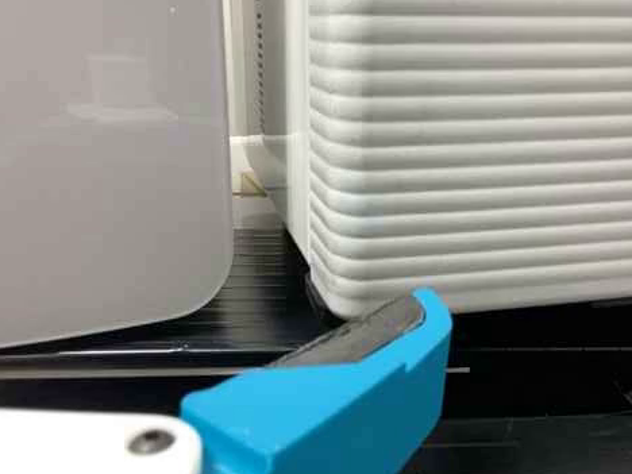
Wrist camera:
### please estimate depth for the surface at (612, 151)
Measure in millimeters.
Its depth is about 202 mm.

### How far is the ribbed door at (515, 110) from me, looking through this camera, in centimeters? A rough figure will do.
19 cm, roughly.

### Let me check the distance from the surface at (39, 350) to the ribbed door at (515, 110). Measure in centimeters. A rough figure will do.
About 20 cm.

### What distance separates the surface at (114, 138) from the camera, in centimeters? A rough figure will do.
That's 22 cm.

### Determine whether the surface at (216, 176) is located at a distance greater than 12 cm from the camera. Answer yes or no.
yes

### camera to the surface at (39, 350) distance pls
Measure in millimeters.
Depth: 247 mm.

